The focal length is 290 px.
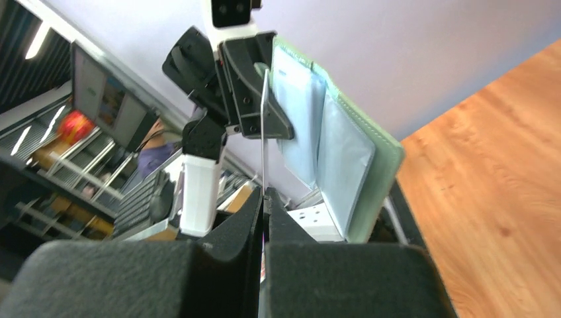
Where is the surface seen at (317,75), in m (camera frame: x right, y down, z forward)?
(0.028, -0.057, 0.196)

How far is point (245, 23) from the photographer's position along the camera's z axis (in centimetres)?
30.2

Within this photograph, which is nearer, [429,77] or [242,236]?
[242,236]

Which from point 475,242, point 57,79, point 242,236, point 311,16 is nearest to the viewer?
point 242,236

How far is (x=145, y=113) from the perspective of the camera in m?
0.60

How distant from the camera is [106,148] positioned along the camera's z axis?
4.06 meters

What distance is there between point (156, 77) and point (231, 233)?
0.72 metres

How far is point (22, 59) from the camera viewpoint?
3.46 metres

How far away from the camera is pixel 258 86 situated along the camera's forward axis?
26.7cm

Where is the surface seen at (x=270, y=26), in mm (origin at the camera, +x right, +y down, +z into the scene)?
(-16, -296, 640)

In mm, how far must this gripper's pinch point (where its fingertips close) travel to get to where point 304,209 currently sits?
382

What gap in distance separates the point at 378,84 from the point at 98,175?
4.26 metres

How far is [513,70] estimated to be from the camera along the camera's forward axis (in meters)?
0.62

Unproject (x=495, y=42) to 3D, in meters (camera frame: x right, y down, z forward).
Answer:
(0.480, -0.254, 0.621)

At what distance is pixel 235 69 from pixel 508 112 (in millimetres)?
574

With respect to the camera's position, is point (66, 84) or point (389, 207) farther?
point (66, 84)

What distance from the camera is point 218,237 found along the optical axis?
8.2 cm

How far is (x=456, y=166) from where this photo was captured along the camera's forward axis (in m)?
0.57

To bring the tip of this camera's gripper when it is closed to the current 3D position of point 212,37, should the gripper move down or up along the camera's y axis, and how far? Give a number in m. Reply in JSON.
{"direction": "up", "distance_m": 0.147}

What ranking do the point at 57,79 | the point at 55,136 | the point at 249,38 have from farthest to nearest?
the point at 57,79, the point at 55,136, the point at 249,38

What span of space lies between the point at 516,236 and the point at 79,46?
0.83 metres

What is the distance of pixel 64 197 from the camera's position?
12.777ft

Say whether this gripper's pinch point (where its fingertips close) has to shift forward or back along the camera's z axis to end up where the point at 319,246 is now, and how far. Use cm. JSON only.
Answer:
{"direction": "back", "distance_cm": 11.5}

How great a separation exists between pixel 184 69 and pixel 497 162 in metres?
0.55

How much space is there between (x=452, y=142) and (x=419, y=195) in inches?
5.55

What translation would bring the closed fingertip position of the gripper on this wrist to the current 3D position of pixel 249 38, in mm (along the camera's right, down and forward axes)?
(-23, -140, 138)

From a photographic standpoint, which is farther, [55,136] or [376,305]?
[55,136]
